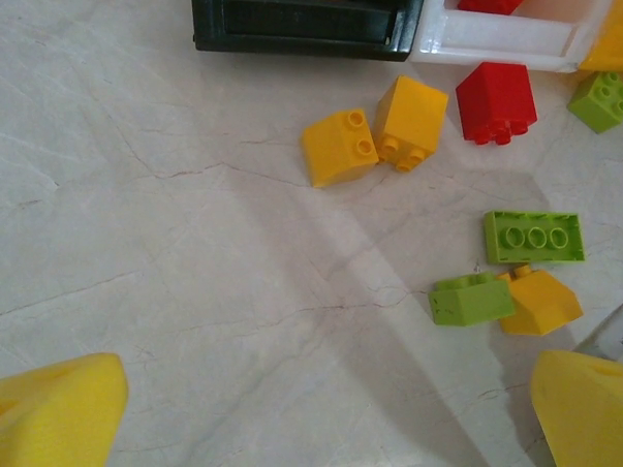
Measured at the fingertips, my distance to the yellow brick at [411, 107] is 6.7 inches.
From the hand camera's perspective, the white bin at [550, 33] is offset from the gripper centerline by 2.6 inches up.
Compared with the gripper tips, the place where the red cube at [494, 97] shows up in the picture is higher.
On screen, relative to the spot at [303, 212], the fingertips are lower.
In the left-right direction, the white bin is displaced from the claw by 5.5 inches to the right.
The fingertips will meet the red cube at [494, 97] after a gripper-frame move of 4.0 inches to the right, 1.3 inches up and 7.1 inches forward.
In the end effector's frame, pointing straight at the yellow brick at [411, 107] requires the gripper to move up.
